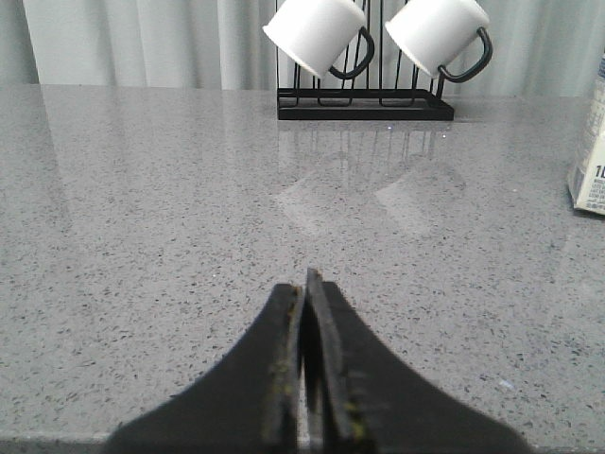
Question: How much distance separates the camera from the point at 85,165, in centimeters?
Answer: 42.9 centimeters

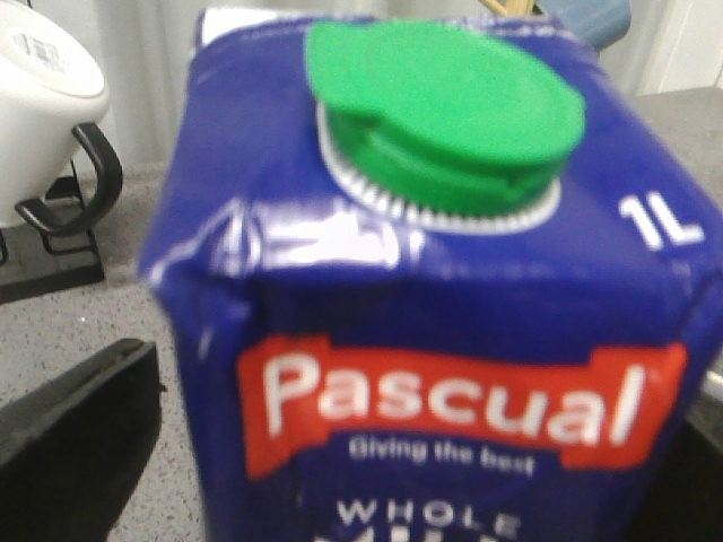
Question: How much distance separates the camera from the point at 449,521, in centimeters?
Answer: 6.8 centimeters

